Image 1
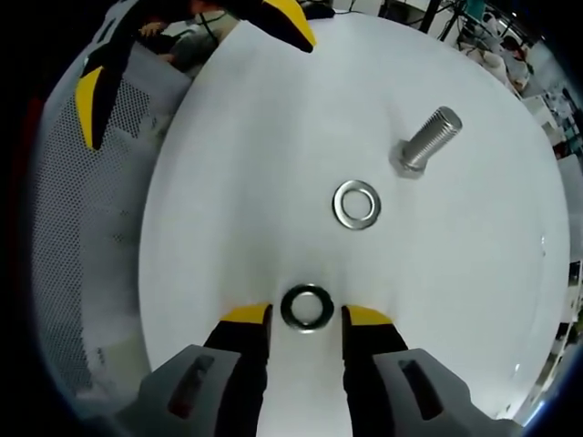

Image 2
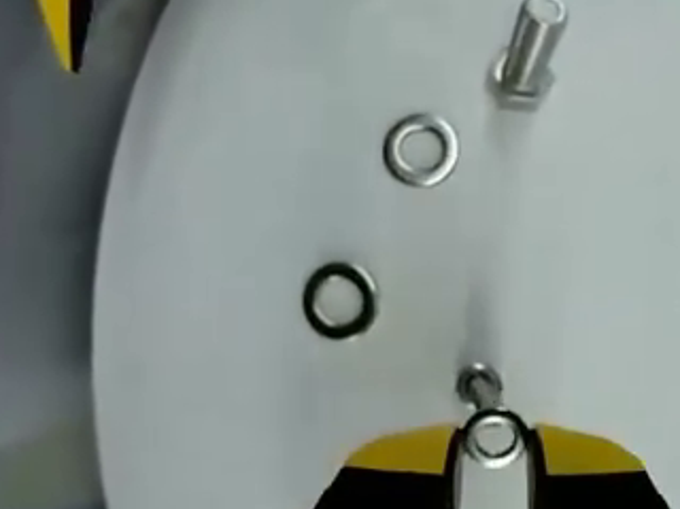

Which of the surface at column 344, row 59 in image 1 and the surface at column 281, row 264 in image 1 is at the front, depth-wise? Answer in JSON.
{"answer": "surface at column 281, row 264 in image 1"}
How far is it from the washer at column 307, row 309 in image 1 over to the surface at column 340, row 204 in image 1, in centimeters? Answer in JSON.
{"answer_cm": 7.7}
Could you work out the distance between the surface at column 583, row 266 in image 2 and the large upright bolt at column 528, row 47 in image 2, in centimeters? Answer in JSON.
{"answer_cm": 10.5}
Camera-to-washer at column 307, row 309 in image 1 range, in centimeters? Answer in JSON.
{"answer_cm": 12.3}
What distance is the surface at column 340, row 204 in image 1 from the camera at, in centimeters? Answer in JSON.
{"answer_cm": 13.4}
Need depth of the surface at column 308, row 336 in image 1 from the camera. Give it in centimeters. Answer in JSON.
{"answer_cm": 12.0}
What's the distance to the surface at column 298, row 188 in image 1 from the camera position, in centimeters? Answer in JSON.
{"answer_cm": 13.8}
